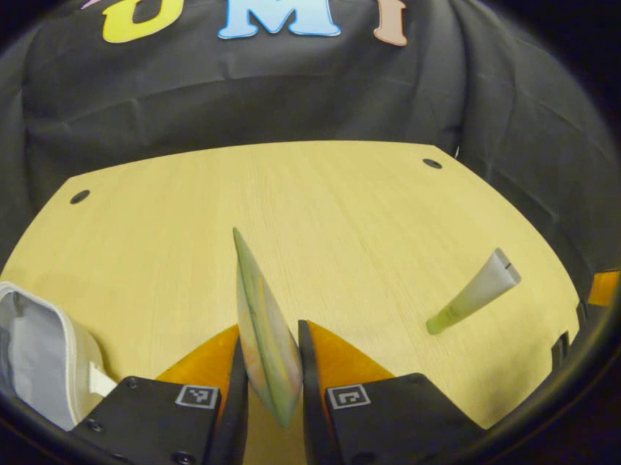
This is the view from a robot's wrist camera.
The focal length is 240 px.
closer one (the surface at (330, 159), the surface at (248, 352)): surface at (248, 352)
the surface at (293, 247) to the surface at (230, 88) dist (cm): 67
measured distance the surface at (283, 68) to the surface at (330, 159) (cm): 44
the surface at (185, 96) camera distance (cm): 58
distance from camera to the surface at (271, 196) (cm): 41
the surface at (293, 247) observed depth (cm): 32
